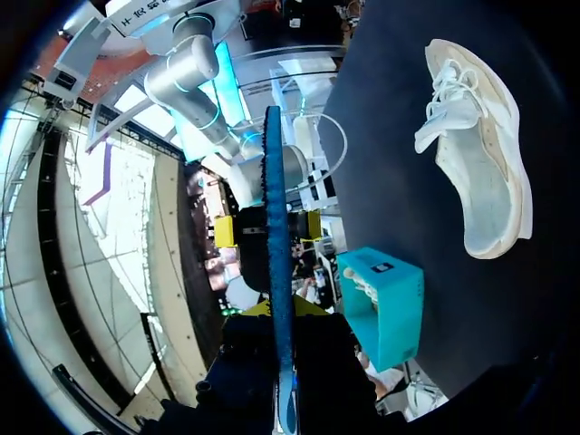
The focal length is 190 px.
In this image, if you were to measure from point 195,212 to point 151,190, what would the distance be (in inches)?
76.93

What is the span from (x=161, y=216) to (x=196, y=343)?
13.830 feet

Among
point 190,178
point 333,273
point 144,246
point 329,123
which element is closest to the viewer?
point 329,123

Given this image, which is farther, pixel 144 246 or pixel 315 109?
pixel 144 246

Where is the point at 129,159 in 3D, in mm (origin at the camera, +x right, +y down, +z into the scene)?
(-4282, -1700, 3624)

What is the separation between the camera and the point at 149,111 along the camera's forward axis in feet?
7.439

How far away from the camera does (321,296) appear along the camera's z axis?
2.305 meters

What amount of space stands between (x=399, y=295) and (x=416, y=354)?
0.895ft

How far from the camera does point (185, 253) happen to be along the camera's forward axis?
5.628 m

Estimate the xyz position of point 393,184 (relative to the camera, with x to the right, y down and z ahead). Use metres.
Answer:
(0.275, -0.098, 0.440)

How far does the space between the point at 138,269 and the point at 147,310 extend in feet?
3.787

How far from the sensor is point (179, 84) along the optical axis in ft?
0.989

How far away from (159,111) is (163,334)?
5.608 meters

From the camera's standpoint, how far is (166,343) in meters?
3.889

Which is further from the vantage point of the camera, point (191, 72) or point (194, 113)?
point (194, 113)

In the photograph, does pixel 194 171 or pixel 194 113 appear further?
pixel 194 171

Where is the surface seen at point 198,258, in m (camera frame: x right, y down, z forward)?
(-3.175, 1.303, 6.227)

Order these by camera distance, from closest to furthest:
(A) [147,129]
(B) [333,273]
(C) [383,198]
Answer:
(C) [383,198], (B) [333,273], (A) [147,129]

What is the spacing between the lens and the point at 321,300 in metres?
2.314

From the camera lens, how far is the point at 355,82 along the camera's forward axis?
0.430 meters

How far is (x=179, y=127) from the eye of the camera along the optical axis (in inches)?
54.01

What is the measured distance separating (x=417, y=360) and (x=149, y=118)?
13.930 feet

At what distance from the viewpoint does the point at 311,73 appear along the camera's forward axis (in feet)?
4.944
